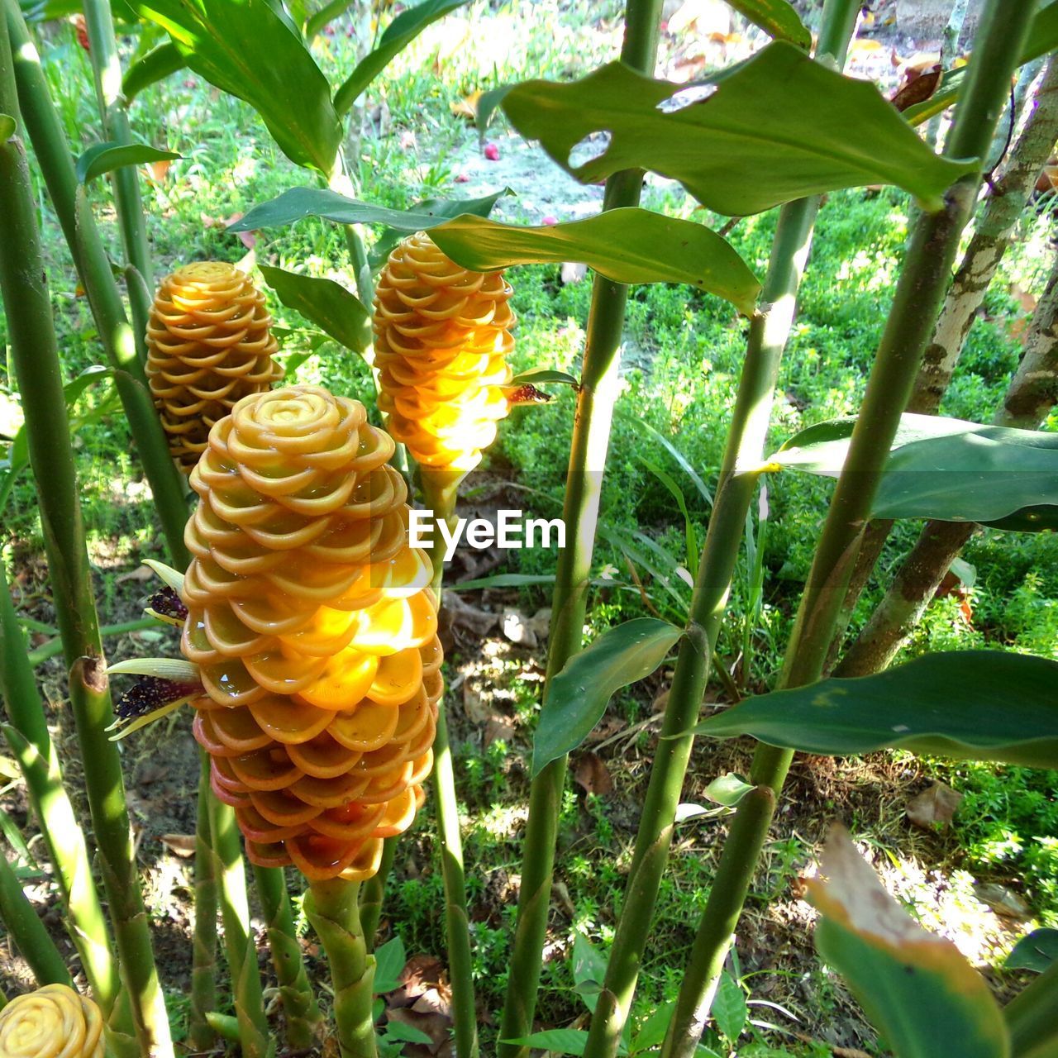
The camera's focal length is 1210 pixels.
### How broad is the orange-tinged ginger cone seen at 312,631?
Approximately 0.100 meters

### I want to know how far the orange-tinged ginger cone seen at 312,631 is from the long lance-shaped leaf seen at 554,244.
Approximately 0.179 meters

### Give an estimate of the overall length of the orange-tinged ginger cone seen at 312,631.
Approximately 0.194 meters

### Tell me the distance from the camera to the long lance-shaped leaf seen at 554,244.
Approximately 0.477 meters

